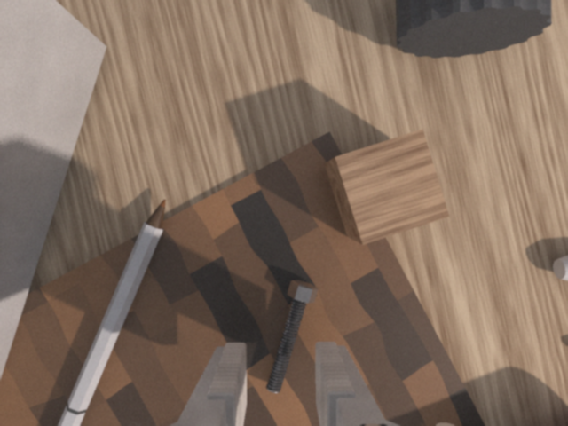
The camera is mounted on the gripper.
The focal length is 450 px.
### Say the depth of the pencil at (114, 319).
That's 6.6 inches.

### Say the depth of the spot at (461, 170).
That's 7.0 inches.

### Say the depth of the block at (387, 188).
That's 5.7 inches.

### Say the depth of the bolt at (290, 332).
That's 6.7 inches.

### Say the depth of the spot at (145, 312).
That's 6.9 inches.

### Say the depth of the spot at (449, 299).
That's 7.1 inches.

